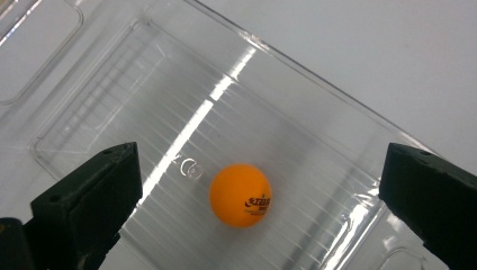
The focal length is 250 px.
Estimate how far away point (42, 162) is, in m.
0.211
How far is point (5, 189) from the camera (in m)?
0.210
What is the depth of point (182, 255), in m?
0.186
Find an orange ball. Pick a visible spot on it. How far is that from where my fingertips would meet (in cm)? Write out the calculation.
Where the fingertips would meet: pixel (259, 151), depth: about 11.4 cm
Orange ball: pixel (241, 190), depth: about 15.2 cm
Ahead = object depth - fingertip depth = 15.2 - 11.4 = 3.8 cm
Right of the fingertips: about -0.8 cm
Down from the fingertips: about 2.7 cm
Straight-line distance = sqrt(ahead^2 + right^2 + down^2) = sqrt(3.8^2 + (-0.8)^2 + 2.7^2) = 4.7 cm
